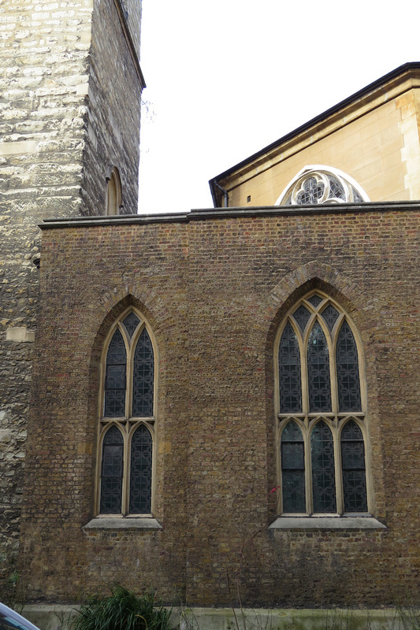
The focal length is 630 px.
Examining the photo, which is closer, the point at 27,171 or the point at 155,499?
the point at 155,499

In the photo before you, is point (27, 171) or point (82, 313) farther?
point (27, 171)

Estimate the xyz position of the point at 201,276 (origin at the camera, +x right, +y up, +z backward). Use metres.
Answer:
(-0.13, 0.60, -9.66)

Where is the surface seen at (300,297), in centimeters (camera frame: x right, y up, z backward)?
(139, 27, -968)

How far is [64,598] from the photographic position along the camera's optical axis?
29.1 ft

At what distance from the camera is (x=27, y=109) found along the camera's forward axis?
12.8m

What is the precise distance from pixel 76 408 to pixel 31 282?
9.91 feet

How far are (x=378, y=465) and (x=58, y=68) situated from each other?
9.94 m

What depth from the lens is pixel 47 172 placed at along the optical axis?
40.4 feet

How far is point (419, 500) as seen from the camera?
28.1ft

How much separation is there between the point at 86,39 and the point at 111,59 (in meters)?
1.79

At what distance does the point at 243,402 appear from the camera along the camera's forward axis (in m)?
9.14

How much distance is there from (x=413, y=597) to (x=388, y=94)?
11.1 meters

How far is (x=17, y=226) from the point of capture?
12.0 meters

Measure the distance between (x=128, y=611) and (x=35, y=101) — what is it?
9730 millimetres

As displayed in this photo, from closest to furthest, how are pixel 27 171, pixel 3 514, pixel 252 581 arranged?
pixel 252 581, pixel 3 514, pixel 27 171

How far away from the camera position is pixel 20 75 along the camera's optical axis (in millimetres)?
12969

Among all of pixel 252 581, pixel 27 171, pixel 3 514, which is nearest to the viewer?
pixel 252 581

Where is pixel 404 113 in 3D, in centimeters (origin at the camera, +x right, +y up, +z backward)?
(446, 463, -1448)

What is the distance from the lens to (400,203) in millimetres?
9664

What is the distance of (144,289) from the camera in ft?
32.4

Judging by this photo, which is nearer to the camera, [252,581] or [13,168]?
[252,581]

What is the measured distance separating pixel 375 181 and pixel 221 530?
9412mm
